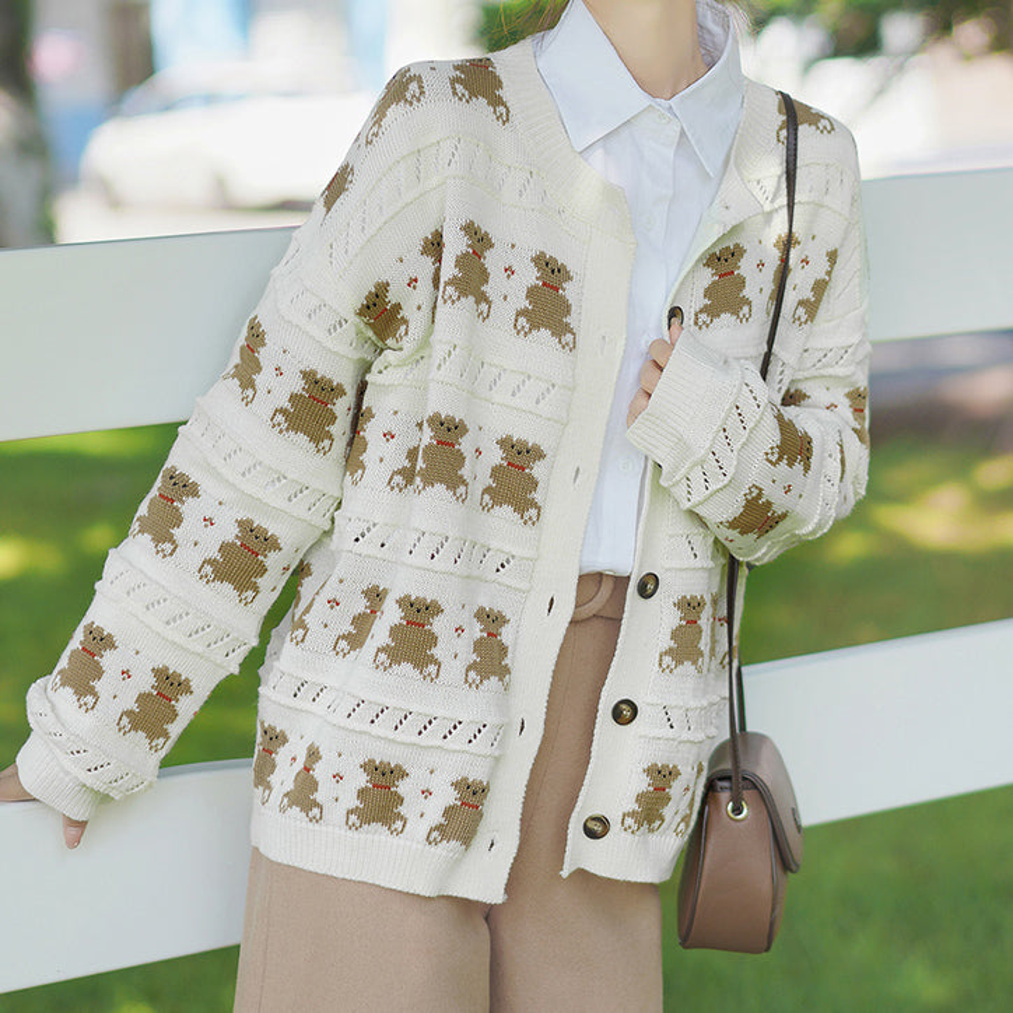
**Question:** How far does the camera sit from the beige trousers?
**Answer:** Maybe 5.1 feet.

**Question:** How far does the camera sit from the bag strap?
**Answer:** Maybe 5.4 feet.

**Question:** How far does the camera sit from the cardigan sleeve seen at 235,491?
**Answer:** Maybe 5.0 feet.

